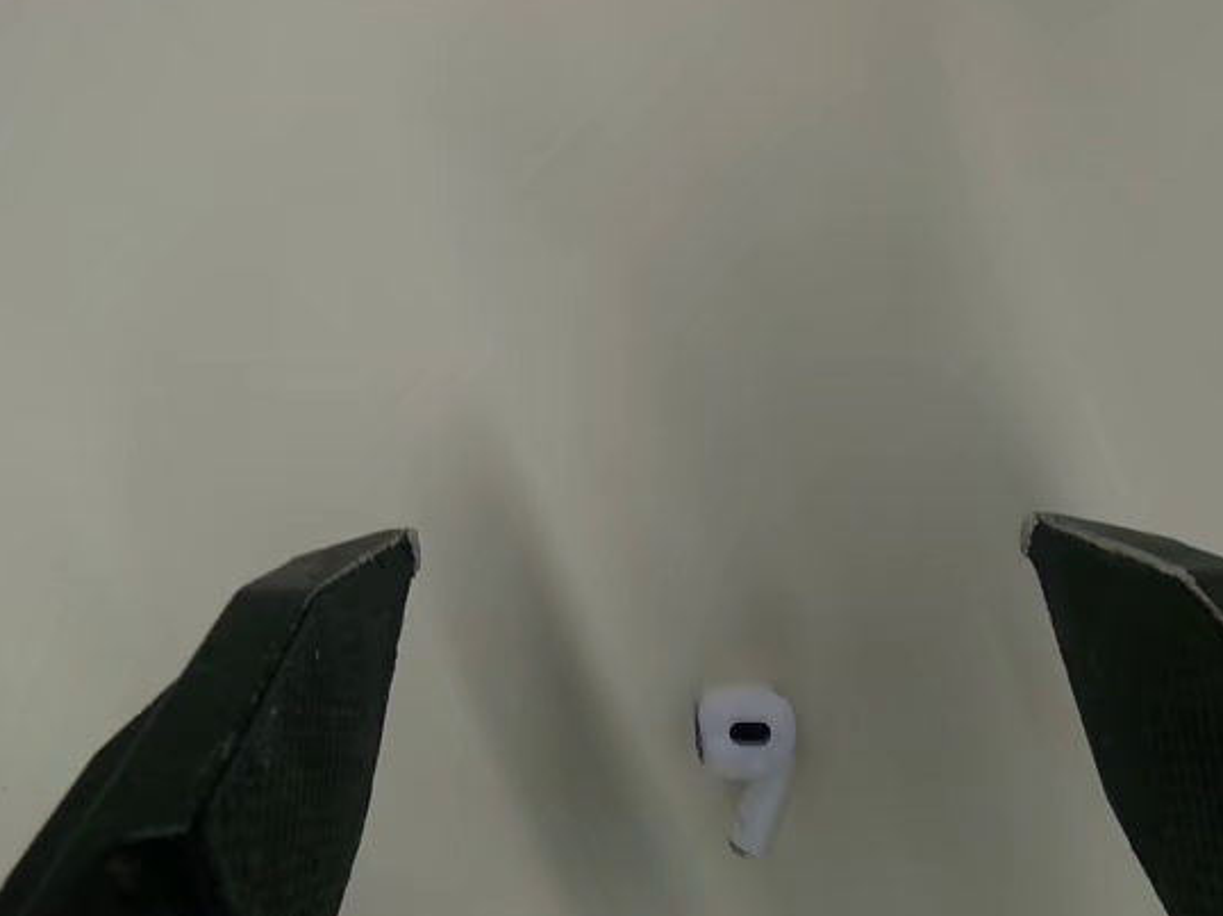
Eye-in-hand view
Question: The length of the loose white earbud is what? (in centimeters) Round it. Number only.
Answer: 3

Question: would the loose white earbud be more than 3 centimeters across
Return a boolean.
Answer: False

